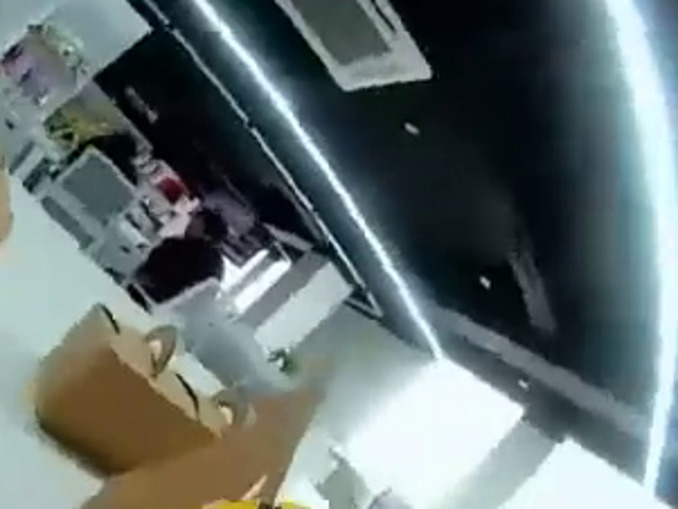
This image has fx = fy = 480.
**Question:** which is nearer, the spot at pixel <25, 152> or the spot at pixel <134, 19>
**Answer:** The spot at pixel <25, 152>

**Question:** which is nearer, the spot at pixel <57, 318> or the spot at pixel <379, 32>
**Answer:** The spot at pixel <57, 318>

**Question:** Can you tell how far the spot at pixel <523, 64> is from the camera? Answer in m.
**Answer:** Around 2.10 m

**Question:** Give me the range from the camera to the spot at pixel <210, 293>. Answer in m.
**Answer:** Around 2.46 m

